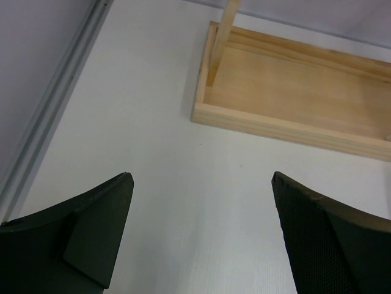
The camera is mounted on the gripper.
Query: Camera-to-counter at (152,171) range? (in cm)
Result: 42.7 centimeters
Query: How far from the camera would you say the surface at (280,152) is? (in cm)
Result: 47.8 centimeters
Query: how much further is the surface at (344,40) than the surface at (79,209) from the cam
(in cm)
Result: 56.1 centimeters
